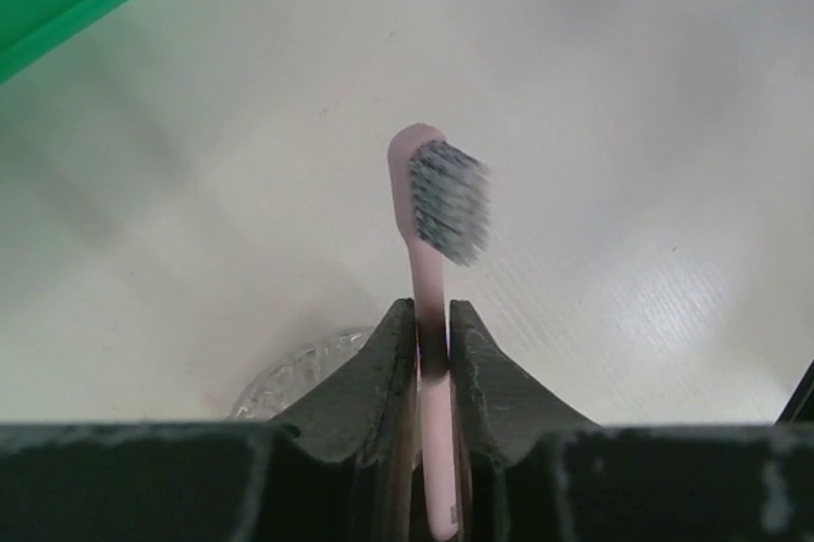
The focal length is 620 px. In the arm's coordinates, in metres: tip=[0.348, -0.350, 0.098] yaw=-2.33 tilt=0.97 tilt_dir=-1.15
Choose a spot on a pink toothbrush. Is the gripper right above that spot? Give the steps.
Pink toothbrush: pixel (438, 178)
Where the gripper would land: (319, 285)
Gap right in the image ≈ -0.020 m, after correcting for the viewing angle (in raw pixels, the point is right of the landing spot)
Gap up in the image ≈ 0.028 m
Image right, in the arm's axes = (cos(yaw), sin(yaw)) = (cos(-2.33), sin(-2.33)) = (-0.688, -0.725)
Image up, in the arm's axes = (-sin(yaw), cos(yaw)) = (0.725, -0.688)
Move = gap right · image right + gap up · image up = -0.020 · (-0.688, -0.725) + 0.028 · (0.725, -0.688) = (0.034, -0.005) m
New position = tip + move = (0.348, -0.350) + (0.034, -0.005) = (0.382, -0.355) m
Length of the move = √(0.034² + (-0.005)²) = 0.034 m
Lined up (within 0.02 m)? 0.034 ≥ 0.02, so no
